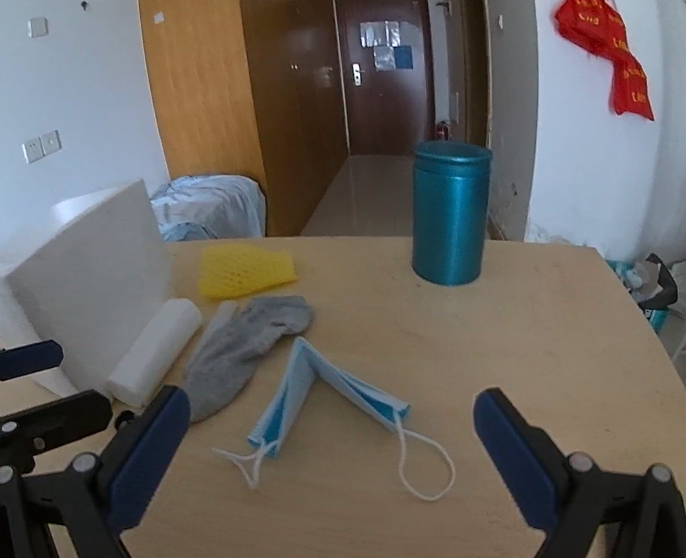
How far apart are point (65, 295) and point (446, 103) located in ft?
13.309

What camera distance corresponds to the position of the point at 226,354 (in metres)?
0.280

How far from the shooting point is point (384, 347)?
0.300 meters

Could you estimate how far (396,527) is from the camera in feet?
0.544

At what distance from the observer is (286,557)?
0.152 m

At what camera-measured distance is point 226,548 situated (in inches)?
6.07

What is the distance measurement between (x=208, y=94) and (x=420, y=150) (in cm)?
152.2

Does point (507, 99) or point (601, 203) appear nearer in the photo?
point (601, 203)

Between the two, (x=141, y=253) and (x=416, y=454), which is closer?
(x=416, y=454)

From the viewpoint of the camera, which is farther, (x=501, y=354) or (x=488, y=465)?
(x=501, y=354)

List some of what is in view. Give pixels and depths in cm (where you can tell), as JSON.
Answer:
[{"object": "white foam box", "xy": [81, 280], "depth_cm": 22.2}, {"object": "white foam roll", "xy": [156, 353], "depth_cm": 27.0}, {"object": "grey sock", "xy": [242, 347], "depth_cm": 29.0}, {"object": "yellow foam net", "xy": [248, 269]}, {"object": "teal canister", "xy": [450, 214], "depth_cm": 33.0}, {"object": "folded blue face mask", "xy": [293, 398], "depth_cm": 22.5}]

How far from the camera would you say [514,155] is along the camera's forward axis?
1.512 m

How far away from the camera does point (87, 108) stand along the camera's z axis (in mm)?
1019

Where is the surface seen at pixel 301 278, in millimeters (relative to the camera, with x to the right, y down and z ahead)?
(-50, 0, 404)

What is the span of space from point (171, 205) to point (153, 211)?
133.9 cm

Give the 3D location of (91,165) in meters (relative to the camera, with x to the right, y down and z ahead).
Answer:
(-1.082, -0.505, 1.117)

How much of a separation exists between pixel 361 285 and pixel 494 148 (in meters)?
1.928

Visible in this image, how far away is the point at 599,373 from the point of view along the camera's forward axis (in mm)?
239
